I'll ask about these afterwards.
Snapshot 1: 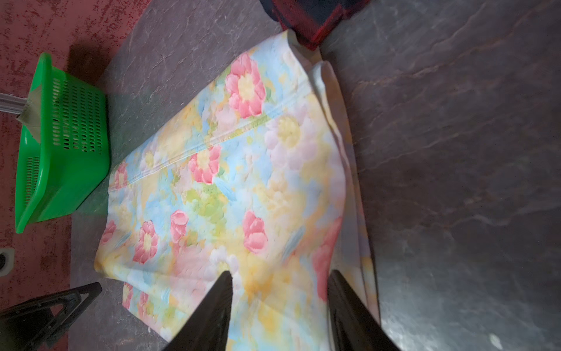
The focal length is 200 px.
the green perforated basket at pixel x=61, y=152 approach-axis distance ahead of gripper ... 25.3 cm
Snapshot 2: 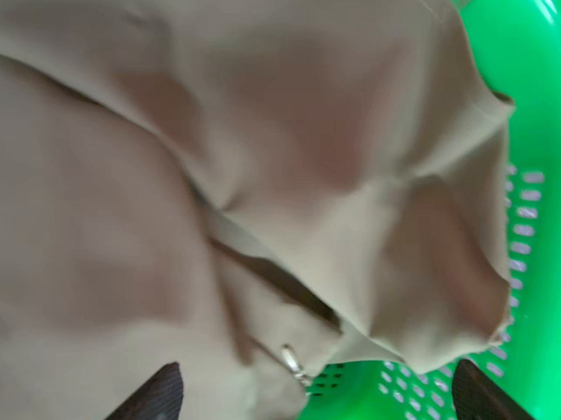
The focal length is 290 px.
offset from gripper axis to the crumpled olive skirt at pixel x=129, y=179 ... 7.0 cm left / 4.8 cm up
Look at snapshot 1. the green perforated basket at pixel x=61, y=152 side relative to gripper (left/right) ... left
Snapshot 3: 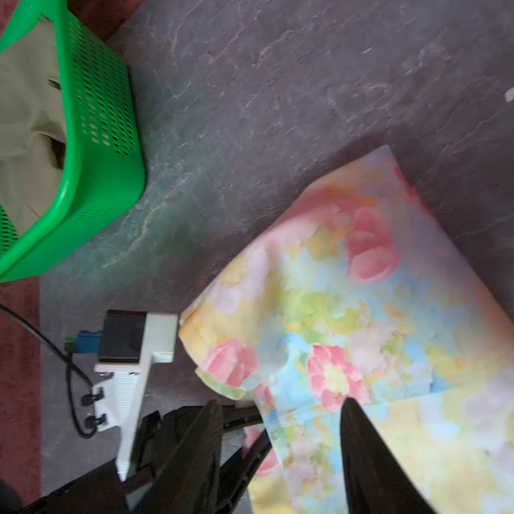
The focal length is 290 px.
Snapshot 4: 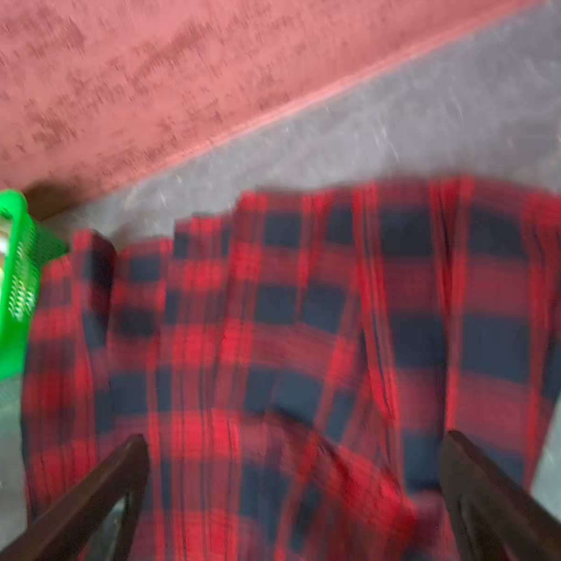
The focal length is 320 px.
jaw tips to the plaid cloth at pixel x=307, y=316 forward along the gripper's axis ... 19.5 cm
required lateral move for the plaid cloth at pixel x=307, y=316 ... right
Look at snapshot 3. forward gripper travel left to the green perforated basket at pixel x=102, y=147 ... 24.1 cm
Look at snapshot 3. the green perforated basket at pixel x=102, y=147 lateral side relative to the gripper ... left
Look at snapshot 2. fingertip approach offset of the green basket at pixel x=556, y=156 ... 5.6 cm
